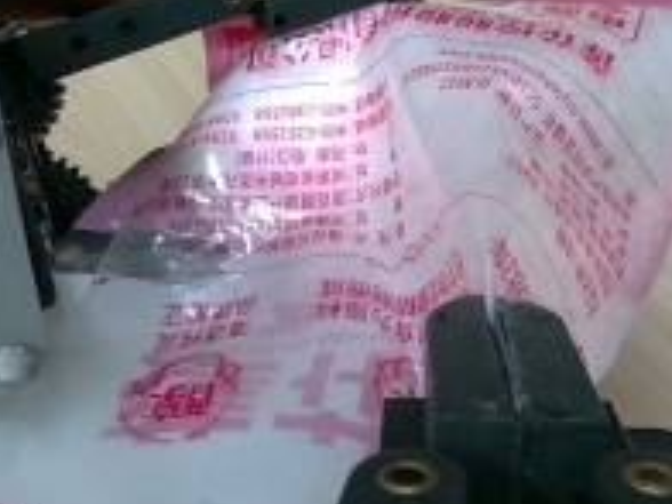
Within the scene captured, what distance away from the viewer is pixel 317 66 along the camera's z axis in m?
0.162

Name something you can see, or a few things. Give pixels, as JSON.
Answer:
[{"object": "bag", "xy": [454, 159]}]

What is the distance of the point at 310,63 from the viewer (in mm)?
164

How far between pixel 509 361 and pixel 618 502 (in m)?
0.026

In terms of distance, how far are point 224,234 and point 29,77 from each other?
0.164ft

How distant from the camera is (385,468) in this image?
0.071m

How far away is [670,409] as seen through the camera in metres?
0.239

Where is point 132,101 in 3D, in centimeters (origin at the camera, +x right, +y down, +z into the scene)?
(-10.2, -7.6, 40.0)

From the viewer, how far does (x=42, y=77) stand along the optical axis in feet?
0.523

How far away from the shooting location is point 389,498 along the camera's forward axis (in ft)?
0.219

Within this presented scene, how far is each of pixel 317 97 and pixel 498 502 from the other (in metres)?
0.103

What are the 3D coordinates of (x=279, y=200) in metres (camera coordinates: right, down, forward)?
(-0.011, -0.010, 0.152)

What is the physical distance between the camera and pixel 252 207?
153 millimetres

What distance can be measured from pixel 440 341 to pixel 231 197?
0.243 ft

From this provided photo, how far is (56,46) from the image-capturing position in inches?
6.29
